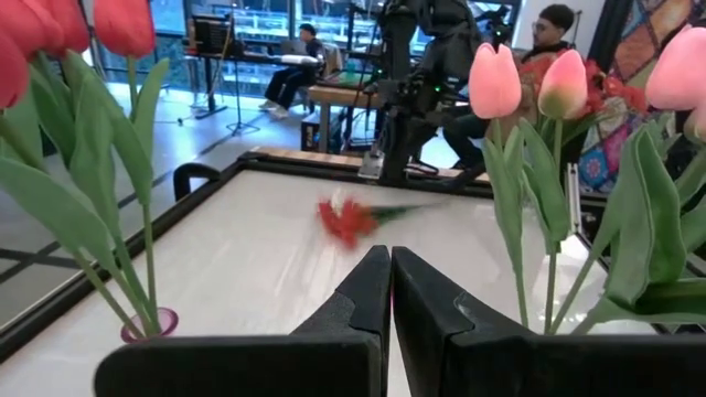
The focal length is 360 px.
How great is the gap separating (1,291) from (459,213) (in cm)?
198.3

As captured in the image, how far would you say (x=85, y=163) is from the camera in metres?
0.206

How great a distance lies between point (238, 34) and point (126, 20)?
4.159m

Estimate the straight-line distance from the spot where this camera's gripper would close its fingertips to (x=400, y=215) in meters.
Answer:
0.594

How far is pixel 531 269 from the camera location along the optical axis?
564mm

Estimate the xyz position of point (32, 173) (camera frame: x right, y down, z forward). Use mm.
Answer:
(-126, -11, 137)

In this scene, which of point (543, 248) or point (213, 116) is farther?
point (213, 116)

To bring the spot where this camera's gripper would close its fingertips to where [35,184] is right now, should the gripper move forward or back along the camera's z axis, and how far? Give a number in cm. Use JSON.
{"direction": "forward", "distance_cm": 3.2}

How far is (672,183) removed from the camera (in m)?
0.104

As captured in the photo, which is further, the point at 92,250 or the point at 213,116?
the point at 213,116

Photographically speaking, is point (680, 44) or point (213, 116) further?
point (213, 116)

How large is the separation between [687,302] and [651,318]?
0.72 inches

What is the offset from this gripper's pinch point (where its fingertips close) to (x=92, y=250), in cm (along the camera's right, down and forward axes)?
(-14.7, 0.6, 7.4)

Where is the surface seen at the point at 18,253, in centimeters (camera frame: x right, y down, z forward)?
(-171.7, 25.9, 179.5)

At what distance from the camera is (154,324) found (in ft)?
0.864

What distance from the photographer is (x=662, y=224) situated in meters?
0.112

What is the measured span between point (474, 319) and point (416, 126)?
590 millimetres

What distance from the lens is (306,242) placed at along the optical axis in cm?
58.4

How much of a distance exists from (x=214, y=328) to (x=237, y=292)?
0.203ft

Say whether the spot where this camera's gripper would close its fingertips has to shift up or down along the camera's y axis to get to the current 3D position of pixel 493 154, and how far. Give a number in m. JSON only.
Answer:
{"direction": "up", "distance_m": 0.049}

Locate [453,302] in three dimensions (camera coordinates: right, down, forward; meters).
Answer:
(0.019, 0.020, 0.069)

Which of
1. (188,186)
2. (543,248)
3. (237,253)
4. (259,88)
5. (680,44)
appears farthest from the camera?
(259,88)

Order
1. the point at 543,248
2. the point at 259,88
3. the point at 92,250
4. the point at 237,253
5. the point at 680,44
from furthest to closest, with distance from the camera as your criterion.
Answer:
the point at 259,88, the point at 543,248, the point at 237,253, the point at 680,44, the point at 92,250

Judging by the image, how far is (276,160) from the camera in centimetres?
89.6

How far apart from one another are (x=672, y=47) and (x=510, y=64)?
96 millimetres

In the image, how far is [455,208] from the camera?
74.5 centimetres

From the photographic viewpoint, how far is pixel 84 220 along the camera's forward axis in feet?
0.548
